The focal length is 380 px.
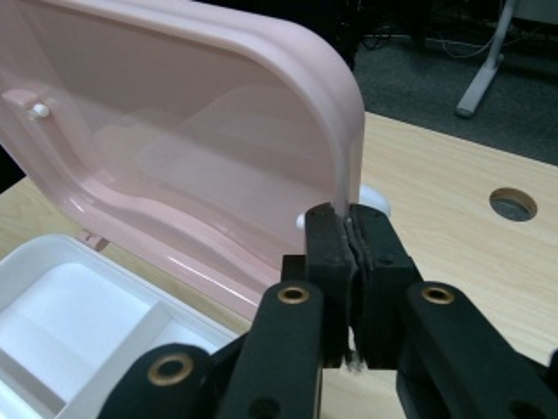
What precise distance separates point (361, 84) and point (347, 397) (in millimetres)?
1483

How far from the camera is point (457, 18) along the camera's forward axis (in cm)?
184.6

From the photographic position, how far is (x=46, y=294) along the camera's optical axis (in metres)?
0.259

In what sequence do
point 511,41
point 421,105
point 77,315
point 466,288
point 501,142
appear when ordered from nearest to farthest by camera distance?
1. point 77,315
2. point 466,288
3. point 501,142
4. point 421,105
5. point 511,41

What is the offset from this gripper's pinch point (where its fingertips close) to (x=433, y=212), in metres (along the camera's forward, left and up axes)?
(0.286, -0.150, 0.006)

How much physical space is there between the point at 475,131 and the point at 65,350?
1432 mm

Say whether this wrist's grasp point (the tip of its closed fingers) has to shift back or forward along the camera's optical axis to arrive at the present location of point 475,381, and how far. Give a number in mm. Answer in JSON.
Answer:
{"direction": "back", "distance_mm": 63}

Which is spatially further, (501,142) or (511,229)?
(501,142)

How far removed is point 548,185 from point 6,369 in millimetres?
508

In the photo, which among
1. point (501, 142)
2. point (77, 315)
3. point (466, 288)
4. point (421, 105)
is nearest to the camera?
point (77, 315)

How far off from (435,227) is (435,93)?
1.308m

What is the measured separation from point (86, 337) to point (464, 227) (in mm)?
347

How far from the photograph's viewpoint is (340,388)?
299mm

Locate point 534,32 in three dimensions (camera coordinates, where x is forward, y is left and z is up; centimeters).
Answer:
(166.0, -118.6, 82.3)

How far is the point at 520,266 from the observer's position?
0.347 meters

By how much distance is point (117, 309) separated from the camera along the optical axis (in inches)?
9.83

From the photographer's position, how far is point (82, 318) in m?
0.247

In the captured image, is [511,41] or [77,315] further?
[511,41]

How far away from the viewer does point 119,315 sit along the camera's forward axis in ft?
0.812

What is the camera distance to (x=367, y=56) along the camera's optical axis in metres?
1.717

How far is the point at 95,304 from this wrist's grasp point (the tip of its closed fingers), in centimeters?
20.2

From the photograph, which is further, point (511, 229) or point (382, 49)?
point (382, 49)

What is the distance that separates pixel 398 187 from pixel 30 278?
0.349m

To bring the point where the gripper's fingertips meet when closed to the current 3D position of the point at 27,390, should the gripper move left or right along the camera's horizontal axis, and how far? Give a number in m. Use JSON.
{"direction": "left", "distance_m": 0.158}

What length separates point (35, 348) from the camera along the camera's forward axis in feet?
0.778

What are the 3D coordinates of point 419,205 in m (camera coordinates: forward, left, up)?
(0.406, -0.155, 0.005)

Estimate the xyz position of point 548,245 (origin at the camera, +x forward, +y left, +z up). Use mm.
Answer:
(358, -271, -36)
